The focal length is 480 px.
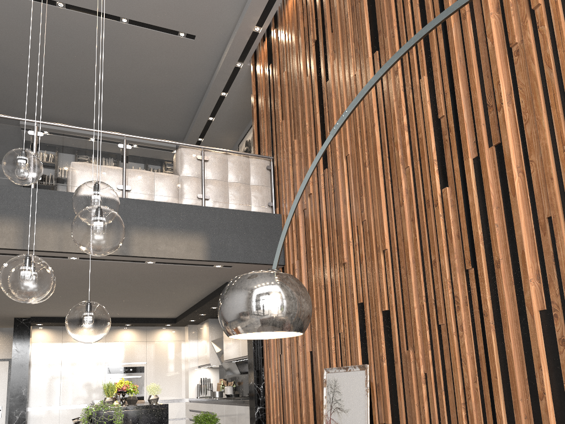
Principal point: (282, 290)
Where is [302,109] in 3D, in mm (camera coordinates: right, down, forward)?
(209, -1941, 5163)

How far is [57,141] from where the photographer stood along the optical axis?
4.79 meters

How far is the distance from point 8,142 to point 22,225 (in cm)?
86

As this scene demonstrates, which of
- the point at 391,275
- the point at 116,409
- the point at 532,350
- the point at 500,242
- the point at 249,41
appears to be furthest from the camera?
the point at 249,41

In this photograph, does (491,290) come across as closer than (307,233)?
Yes

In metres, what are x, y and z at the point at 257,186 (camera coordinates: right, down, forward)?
(-0.29, -1.20, 5.59)

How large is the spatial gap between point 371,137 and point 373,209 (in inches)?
23.8

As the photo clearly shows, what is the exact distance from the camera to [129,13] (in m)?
6.02

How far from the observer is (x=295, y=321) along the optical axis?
1.52 m

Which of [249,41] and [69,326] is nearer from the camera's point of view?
[69,326]

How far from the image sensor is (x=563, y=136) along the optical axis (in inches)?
93.1

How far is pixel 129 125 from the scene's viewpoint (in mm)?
8552

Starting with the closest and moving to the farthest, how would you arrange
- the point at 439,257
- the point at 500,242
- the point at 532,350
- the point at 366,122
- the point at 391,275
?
1. the point at 532,350
2. the point at 500,242
3. the point at 439,257
4. the point at 391,275
5. the point at 366,122

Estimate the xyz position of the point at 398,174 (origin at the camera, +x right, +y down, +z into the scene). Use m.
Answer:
(0.85, -0.85, 3.56)

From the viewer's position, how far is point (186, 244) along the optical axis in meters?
5.03

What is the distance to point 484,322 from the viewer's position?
2768mm

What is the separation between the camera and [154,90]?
7592mm

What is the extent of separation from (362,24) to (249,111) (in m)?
4.05

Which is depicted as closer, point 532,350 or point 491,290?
point 532,350

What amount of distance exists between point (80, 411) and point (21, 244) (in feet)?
16.6

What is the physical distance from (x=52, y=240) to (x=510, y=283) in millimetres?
3906

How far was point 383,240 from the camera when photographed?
3684mm

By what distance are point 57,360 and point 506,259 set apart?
806cm
